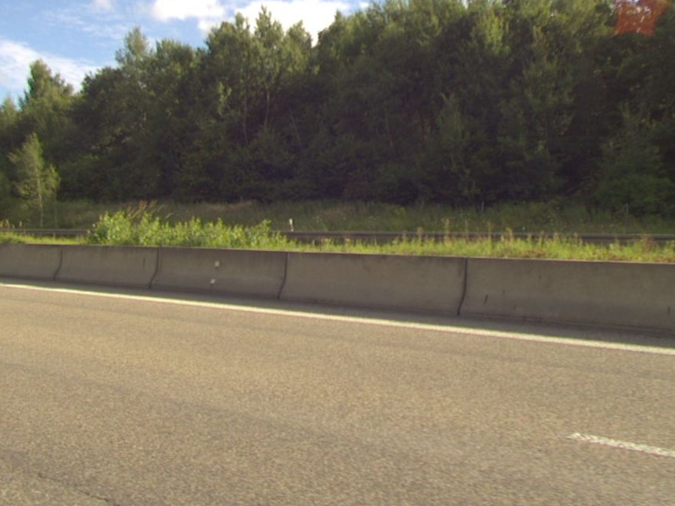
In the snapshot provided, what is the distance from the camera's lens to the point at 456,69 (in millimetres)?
50598

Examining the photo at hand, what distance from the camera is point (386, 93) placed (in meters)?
55.8

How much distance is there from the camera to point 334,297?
503 inches

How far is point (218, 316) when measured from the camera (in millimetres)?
11725

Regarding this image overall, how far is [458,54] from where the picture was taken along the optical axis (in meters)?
53.6

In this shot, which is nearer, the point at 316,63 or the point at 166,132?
the point at 166,132

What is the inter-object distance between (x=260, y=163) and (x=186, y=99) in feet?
58.7

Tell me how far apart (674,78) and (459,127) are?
1286cm

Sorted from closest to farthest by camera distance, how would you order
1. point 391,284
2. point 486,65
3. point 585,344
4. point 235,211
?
1. point 585,344
2. point 391,284
3. point 486,65
4. point 235,211

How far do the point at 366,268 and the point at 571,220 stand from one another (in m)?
31.1

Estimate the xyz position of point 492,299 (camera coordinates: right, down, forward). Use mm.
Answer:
(2136, 613, 11075)

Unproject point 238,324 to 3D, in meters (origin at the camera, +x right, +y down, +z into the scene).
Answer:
(-1.40, 0.96, 11.09)

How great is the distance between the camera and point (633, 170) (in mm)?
41463

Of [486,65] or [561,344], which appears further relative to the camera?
[486,65]

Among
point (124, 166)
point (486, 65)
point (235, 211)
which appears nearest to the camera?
point (486, 65)

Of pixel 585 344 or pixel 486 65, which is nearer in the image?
pixel 585 344

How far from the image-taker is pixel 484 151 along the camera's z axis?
47.9 meters

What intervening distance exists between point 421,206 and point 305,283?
3748cm

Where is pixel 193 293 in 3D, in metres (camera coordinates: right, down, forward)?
(-2.72, 0.74, 14.77)

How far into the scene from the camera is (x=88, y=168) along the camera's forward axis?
243ft

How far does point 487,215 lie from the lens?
4560cm

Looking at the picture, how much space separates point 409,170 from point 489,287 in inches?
1685

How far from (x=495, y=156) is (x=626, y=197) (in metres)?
9.62
